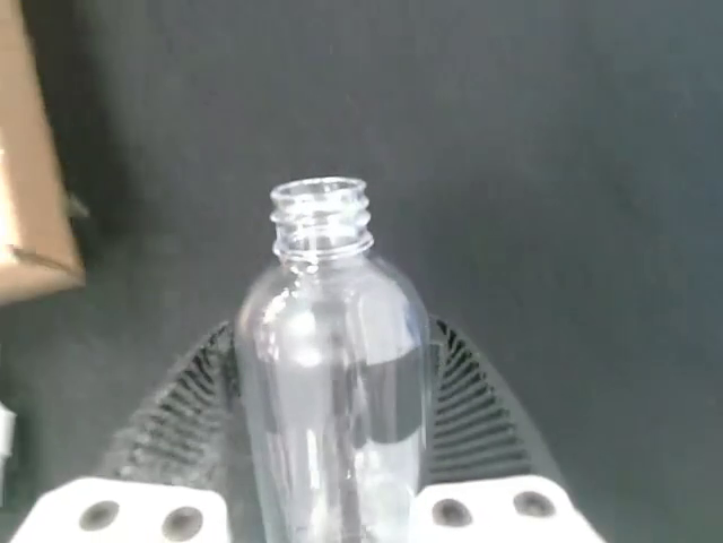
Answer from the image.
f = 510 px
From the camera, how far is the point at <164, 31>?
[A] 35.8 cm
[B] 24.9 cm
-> [B]
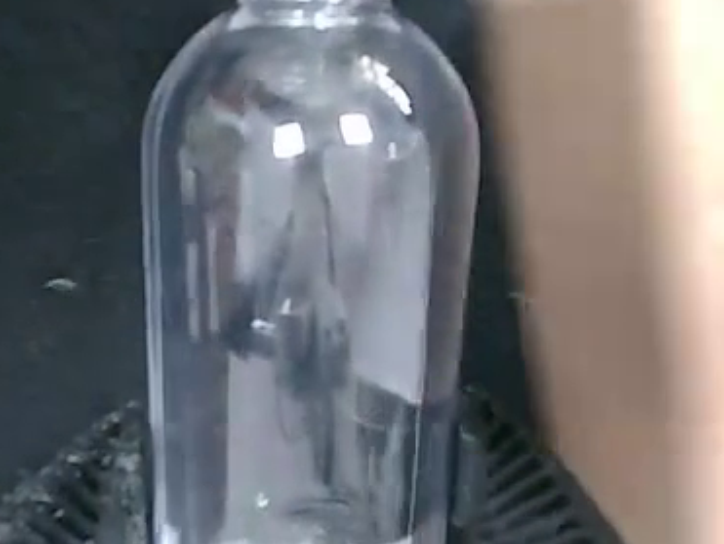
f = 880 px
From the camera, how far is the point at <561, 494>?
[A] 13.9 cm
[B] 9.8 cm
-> [A]
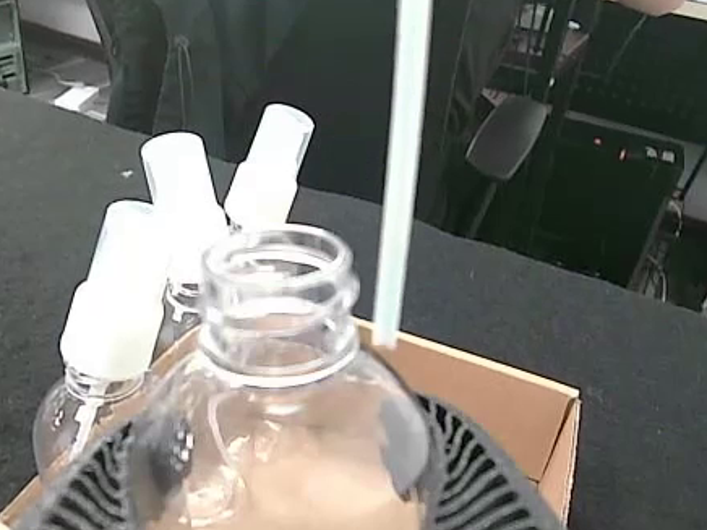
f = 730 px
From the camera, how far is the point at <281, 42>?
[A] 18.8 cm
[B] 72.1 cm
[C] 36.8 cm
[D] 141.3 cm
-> [B]
